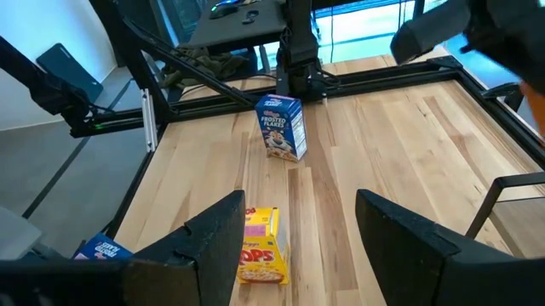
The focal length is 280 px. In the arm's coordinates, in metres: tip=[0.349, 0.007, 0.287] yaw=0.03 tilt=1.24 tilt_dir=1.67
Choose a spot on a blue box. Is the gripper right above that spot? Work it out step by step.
Blue box: pixel (100, 249)
Where the gripper would land: below the image
Offset right in the image: about -0.253 m
Offset up in the image: about 0.101 m
Image right, in the arm's axes = (cos(yaw), sin(yaw)) = (cos(0.03), sin(0.03)) = (1.000, 0.030)
Image up, in the arm's axes = (-sin(yaw), cos(yaw)) = (-0.030, 1.000)
Move = offset right * image right + offset up * image up = -0.253 * (1.000, 0.030) + 0.101 * (-0.030, 1.000) = (-0.256, 0.093) m
Target = tip + move = (0.349, 0.007) + (-0.256, 0.093) = (0.093, 0.100) m
Distance to move = sqrt((-0.256)^2 + 0.093^2) = 0.272 m
Lined up (within 0.02 m)? 0.272 >= 0.02, so no
